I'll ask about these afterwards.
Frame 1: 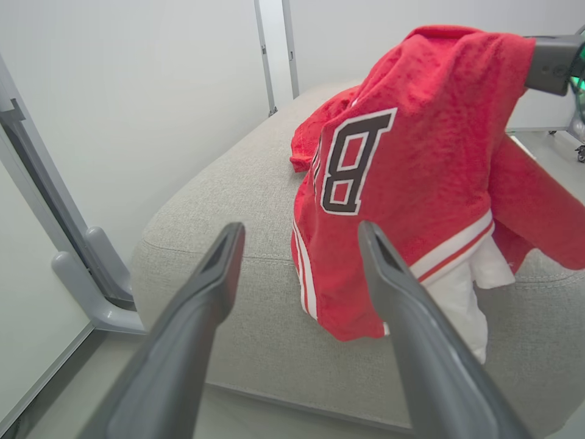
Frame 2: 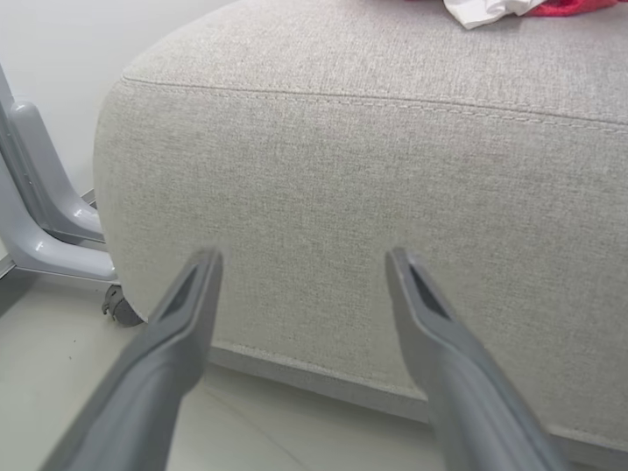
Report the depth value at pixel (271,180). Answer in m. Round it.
0.26 m
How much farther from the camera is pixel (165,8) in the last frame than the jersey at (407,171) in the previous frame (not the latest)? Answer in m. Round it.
0.59 m
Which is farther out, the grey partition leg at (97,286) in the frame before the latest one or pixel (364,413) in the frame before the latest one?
the grey partition leg at (97,286) in the frame before the latest one
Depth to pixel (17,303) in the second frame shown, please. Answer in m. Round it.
0.58 m
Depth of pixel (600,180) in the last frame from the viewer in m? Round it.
0.21 m
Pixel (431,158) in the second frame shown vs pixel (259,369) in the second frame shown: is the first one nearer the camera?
yes
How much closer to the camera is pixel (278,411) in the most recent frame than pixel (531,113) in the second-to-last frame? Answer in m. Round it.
0.63 m
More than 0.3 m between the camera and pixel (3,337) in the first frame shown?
yes
